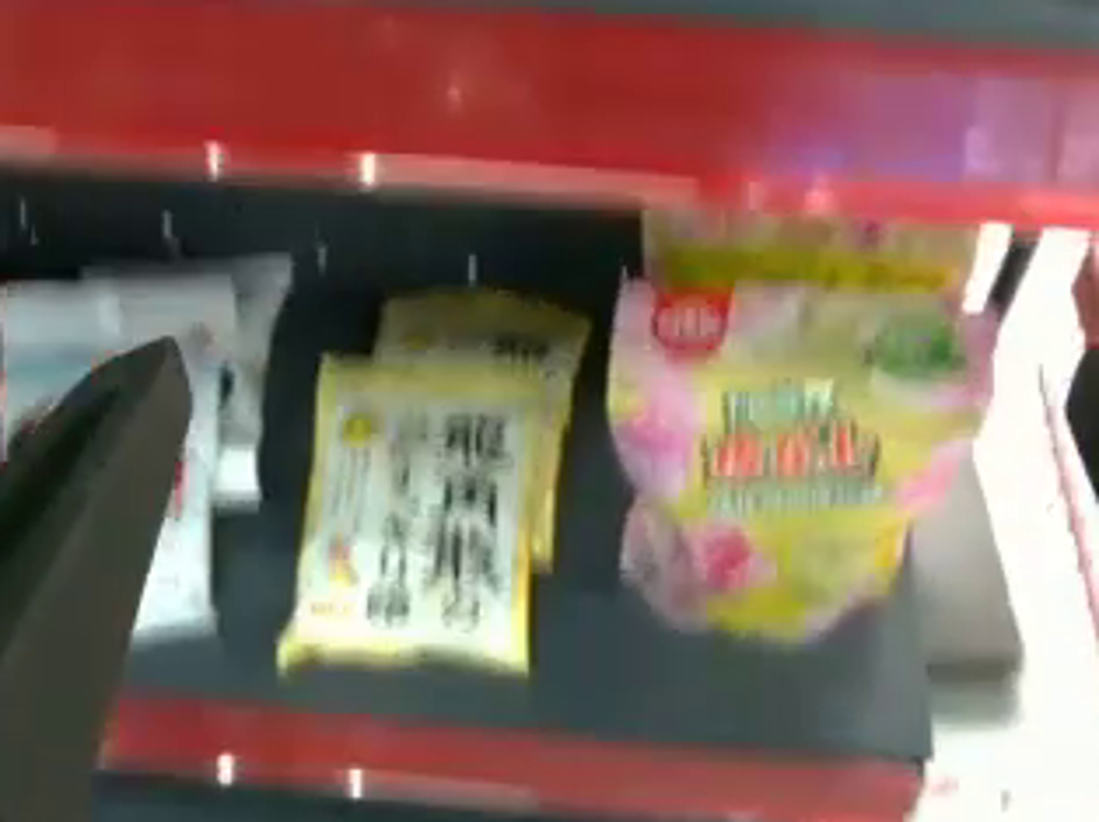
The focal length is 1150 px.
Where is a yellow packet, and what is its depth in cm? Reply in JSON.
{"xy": [428, 508], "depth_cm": 63.8}
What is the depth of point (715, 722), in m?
0.598
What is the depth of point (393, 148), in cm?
26.7
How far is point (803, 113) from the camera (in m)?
0.257
